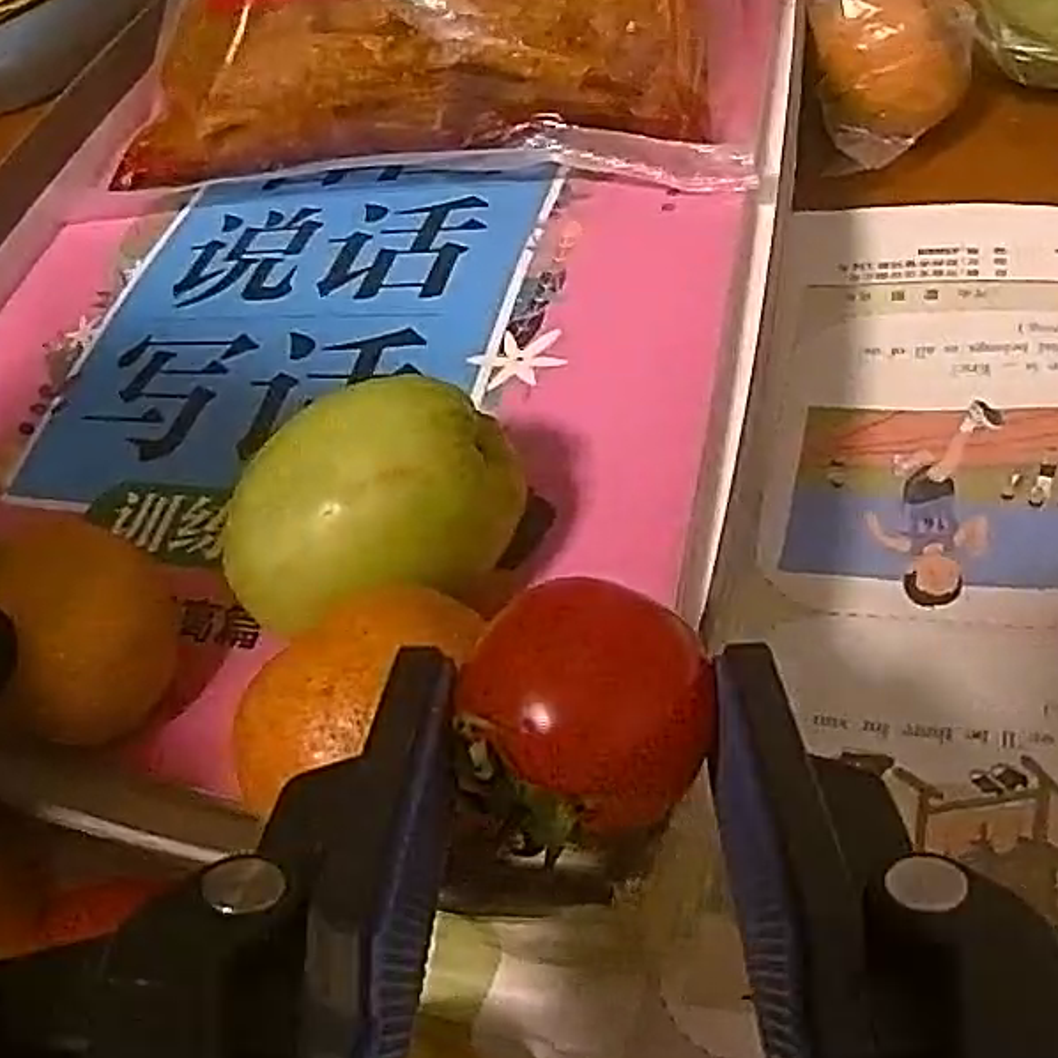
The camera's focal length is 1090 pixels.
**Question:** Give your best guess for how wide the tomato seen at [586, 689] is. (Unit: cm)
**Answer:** 2.6 centimeters.

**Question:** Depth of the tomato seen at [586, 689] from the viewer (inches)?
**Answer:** 4.2 inches.

